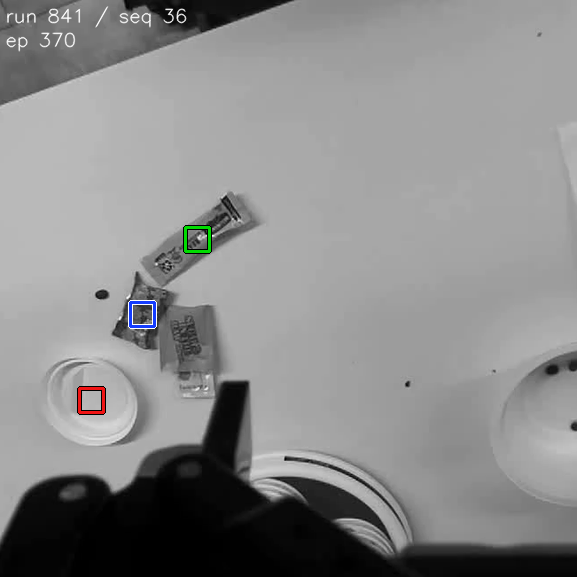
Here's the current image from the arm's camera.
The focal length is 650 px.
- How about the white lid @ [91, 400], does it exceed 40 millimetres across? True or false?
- True.
